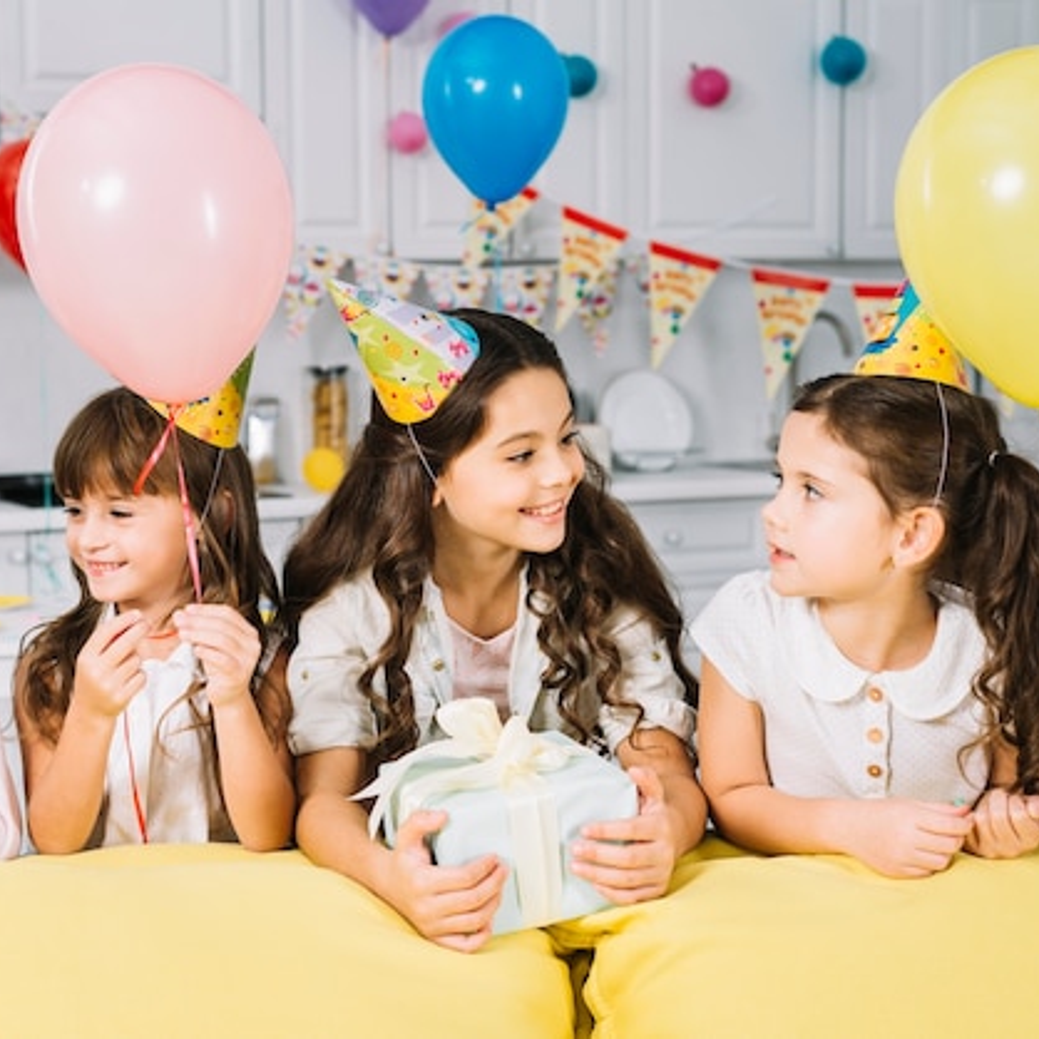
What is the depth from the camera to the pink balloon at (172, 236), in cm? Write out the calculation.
Edges: (155, 64), (155, 402)
True span parallel to the image plane ~ 29.8 cm
Span in pixels = 402 - 64 = 338 px
Focal length ~ 1730 px
Distance from the camera = focal length * true span / span in pixels = 1730 * 29.8 / 338 = 152.5 cm
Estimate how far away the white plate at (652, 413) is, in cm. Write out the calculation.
Edges: (645, 369), (645, 470)
True span parallel to the image plane ~ 26.2 cm
Span in pixels = 470 - 369 = 101 px
Distance from the camera = focal length * true span / span in pixels = 1730 * 26.2 / 101 = 448.8 cm
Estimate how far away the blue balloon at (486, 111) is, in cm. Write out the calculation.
Edges: (492, 14), (492, 208)
True span parallel to the image plane ~ 36.7 cm
Span in pixels = 208 - 14 = 194 px
Distance from the camera = focal length * true span / span in pixels = 1730 * 36.7 / 194 = 327.3 cm
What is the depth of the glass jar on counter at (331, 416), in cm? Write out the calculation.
Edges: (339, 365), (340, 455)
True span parallel to the image plane ~ 21.9 cm
Span in pixels = sqrt((340 - 339)**2 + (455 - 365)**2) = 90 px
Distance from the camera = focal length * true span / span in pixels = 1730 * 21.9 / 90 = 421.0 cm
